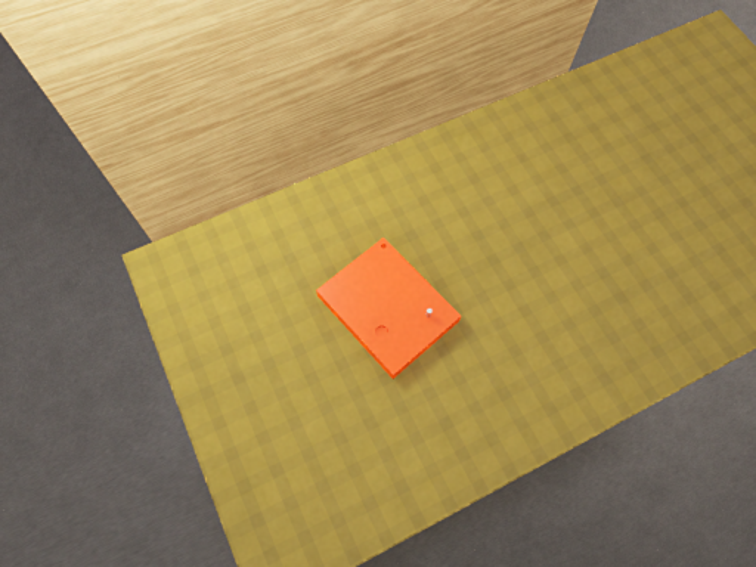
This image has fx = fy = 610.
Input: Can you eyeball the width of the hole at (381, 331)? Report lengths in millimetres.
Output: 17
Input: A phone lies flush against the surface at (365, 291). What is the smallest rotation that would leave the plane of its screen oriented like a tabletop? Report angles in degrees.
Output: 0
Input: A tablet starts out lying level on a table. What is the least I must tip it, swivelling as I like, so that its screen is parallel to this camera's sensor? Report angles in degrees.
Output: 23
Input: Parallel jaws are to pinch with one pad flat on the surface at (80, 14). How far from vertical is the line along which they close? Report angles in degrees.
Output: 90
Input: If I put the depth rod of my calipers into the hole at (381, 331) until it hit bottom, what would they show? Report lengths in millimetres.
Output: 5
